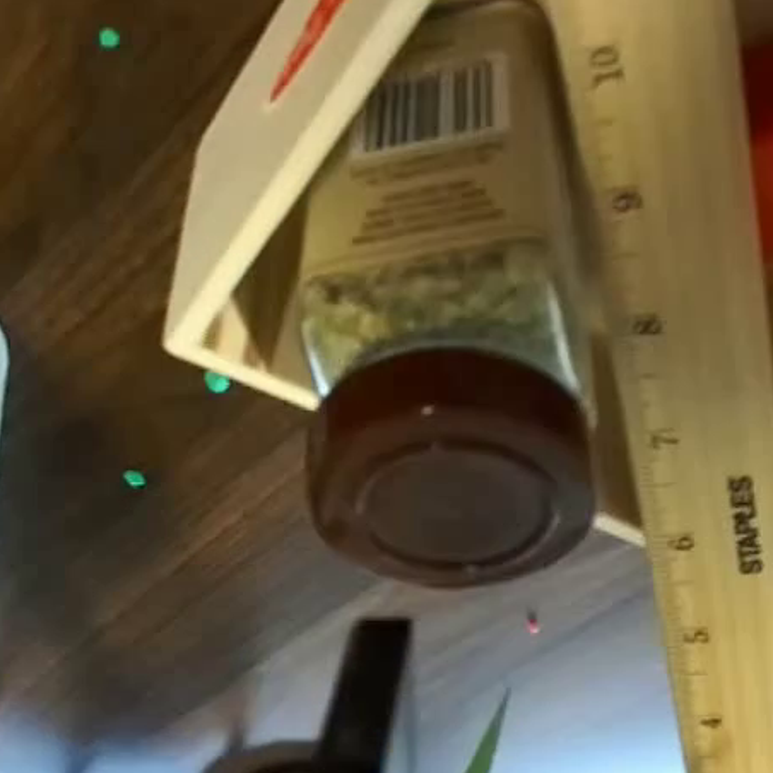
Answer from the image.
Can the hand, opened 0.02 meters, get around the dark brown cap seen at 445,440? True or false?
False
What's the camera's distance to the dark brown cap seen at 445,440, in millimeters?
174 millimeters
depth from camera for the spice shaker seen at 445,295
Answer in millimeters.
188 millimeters
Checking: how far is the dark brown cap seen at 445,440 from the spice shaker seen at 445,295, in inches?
1.1 inches
